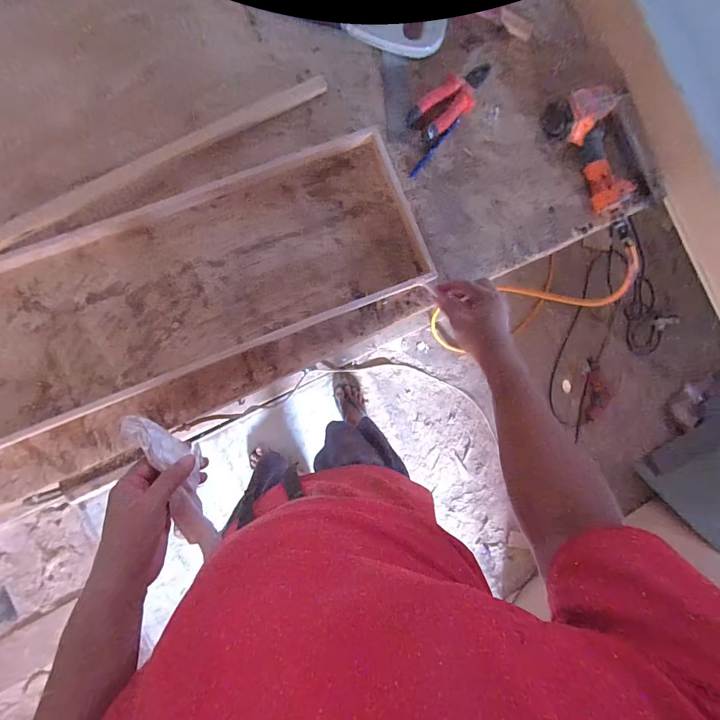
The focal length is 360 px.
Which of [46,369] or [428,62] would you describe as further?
[428,62]

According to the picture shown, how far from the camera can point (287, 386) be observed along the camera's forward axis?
1294 millimetres

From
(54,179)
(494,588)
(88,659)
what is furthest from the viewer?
(494,588)

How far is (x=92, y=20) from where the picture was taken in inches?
19.76

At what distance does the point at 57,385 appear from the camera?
1.629 ft

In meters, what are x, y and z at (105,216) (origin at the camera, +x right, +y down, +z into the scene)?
(-0.357, -0.202, 0.510)

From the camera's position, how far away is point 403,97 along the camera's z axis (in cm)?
57.9

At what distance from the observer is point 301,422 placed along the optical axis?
1.329 meters

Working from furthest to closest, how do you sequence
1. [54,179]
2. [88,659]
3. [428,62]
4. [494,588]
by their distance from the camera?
[494,588], [428,62], [54,179], [88,659]

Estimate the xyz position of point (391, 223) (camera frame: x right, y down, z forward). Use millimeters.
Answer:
(50, -213, 566)

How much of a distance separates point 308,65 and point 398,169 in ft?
0.680

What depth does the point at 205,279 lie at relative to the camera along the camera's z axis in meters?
0.532

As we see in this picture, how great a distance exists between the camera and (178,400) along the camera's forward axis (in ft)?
1.701

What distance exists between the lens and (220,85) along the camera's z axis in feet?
1.735

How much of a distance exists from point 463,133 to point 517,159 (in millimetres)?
100

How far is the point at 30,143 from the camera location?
1.598 ft

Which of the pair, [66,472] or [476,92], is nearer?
[66,472]

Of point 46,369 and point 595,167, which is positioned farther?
point 595,167

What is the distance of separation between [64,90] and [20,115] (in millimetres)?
66

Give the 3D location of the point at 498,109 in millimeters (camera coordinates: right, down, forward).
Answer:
(232, -419, 607)

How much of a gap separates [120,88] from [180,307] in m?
0.313

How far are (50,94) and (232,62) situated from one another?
0.247m

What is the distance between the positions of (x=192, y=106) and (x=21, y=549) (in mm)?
1411
